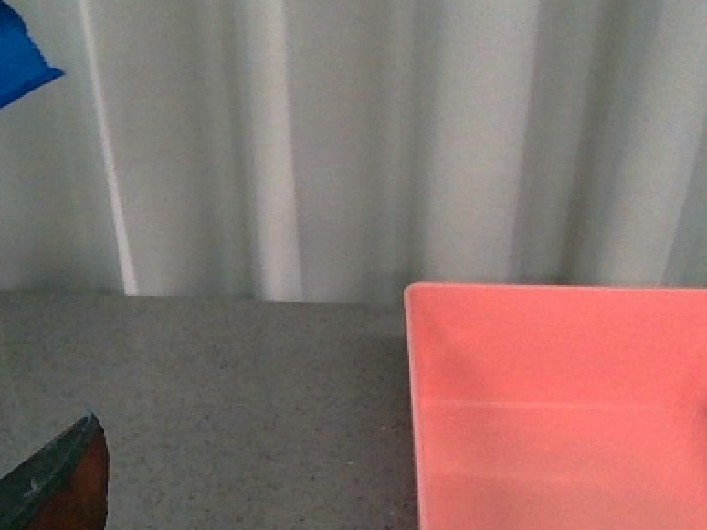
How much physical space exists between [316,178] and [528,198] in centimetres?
19.3

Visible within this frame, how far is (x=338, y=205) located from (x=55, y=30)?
285mm

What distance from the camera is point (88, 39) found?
0.58 meters

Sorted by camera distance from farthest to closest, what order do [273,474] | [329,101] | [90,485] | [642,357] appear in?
[329,101] > [642,357] > [273,474] > [90,485]

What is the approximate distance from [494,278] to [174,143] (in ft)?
1.06

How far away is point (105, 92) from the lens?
0.60 m

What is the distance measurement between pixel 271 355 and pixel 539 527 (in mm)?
266

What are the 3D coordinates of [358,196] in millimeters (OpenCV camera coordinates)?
(5, -63, 671)

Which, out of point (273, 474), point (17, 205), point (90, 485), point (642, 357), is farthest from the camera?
point (17, 205)

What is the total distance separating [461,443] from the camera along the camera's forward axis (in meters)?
0.53

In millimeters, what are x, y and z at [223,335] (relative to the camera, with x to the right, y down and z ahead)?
(-117, 63, 653)

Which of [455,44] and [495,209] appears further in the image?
[495,209]

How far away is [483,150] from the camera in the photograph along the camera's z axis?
63.3cm

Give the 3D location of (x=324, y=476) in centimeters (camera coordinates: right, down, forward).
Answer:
(-2.0, 14.5, 49.8)

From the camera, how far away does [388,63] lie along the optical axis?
619mm

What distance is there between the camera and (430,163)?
2.137 ft

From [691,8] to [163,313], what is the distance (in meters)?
0.52

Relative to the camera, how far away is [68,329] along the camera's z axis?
66.2 cm

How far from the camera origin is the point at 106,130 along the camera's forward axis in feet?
2.03

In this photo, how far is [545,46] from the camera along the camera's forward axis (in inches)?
23.32

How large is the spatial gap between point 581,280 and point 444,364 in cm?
22.2

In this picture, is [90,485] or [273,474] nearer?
[90,485]

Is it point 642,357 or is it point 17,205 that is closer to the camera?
point 642,357
